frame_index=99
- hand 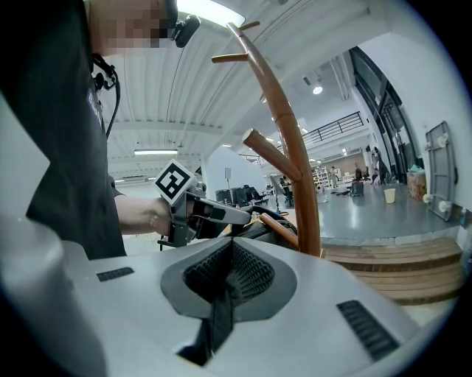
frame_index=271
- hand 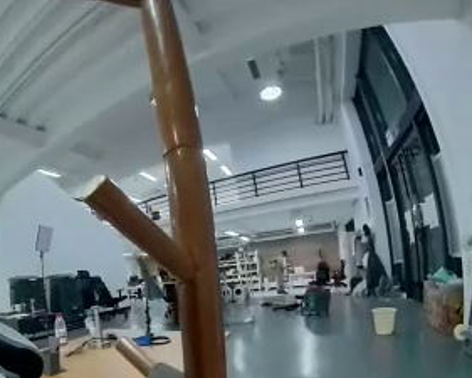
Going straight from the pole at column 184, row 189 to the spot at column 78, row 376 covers 1.02 metres.
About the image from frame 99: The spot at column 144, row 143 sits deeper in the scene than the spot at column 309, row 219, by 2.29 metres.
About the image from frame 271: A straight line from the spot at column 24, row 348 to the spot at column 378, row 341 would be 2.92 metres long.
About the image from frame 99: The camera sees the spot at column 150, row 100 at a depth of 1.31 metres.
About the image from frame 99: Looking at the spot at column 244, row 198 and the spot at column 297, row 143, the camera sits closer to the spot at column 297, row 143.
